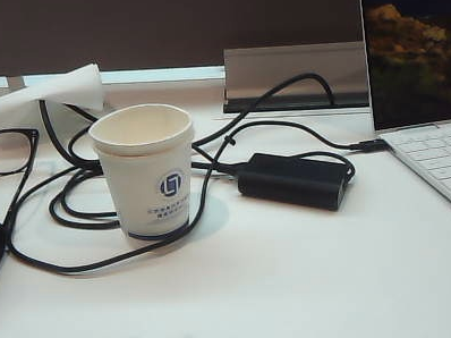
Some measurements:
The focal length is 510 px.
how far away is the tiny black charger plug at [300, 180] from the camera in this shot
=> ~43.6 centimetres.
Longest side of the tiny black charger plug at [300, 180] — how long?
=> ~9.4 centimetres.
